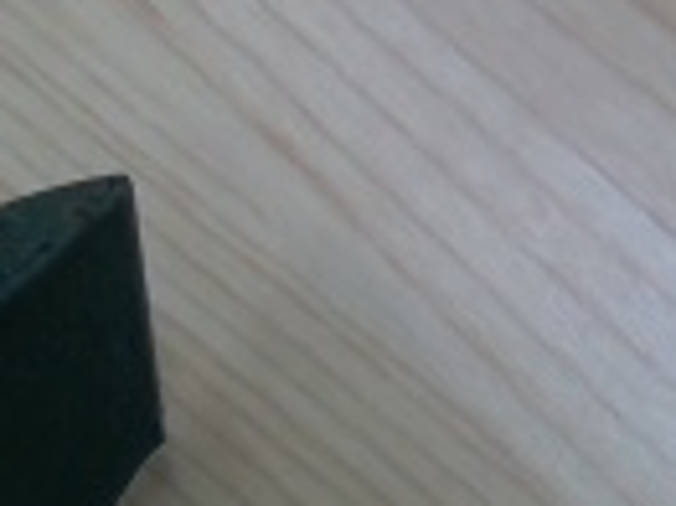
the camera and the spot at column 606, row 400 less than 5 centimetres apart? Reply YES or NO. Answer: NO.
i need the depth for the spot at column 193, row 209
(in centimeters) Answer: 11.4 centimetres.
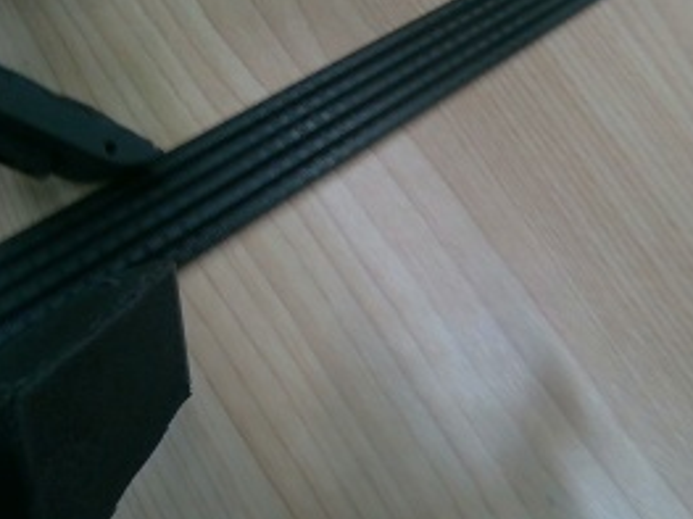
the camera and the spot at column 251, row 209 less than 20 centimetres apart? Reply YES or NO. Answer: YES.
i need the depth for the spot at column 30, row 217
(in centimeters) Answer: 14.8 centimetres.
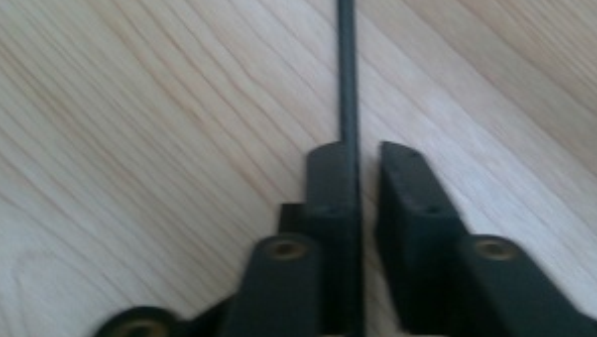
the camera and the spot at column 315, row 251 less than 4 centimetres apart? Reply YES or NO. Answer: NO.
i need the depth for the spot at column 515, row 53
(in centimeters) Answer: 11.4 centimetres.
